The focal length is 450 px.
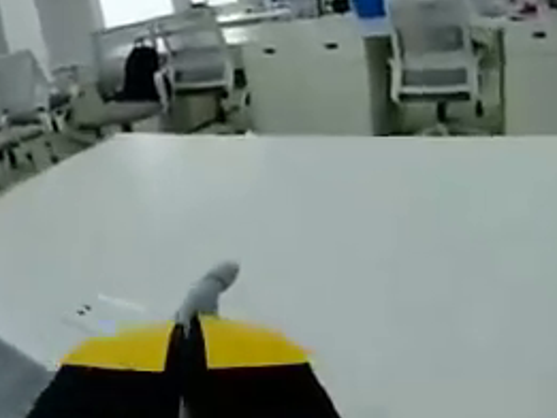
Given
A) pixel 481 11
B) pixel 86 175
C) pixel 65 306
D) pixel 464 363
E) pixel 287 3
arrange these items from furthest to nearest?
pixel 287 3 > pixel 481 11 > pixel 86 175 > pixel 65 306 > pixel 464 363

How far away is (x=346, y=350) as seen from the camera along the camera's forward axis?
1.322 feet

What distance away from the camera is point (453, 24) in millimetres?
2215

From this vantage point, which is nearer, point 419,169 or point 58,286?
point 58,286

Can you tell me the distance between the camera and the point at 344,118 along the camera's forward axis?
2633 mm

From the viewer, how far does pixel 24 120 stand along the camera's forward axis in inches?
116.37

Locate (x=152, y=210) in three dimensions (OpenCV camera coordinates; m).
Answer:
(-0.202, 0.004, 0.714)

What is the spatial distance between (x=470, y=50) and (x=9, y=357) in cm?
242.2

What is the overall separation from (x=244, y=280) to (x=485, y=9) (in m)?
2.598

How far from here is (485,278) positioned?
456 mm

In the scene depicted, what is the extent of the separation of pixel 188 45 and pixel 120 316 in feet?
8.587

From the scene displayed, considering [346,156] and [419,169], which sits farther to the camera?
[346,156]

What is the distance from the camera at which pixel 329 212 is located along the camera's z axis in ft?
2.118

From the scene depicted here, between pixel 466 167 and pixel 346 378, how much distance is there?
1.493 ft

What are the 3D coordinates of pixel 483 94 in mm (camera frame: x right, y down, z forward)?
(1224, -589, 2401)

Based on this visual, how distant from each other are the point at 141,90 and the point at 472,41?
2.015m

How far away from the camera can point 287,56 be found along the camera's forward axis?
102.04 inches

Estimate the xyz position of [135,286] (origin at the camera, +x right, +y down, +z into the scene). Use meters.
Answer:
(-0.167, 0.098, 0.525)

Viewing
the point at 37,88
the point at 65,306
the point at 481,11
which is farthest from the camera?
the point at 37,88

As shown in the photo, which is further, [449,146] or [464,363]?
[449,146]

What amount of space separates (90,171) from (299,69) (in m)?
1.917

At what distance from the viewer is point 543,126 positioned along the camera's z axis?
86.67 inches

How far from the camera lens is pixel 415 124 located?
2926 millimetres
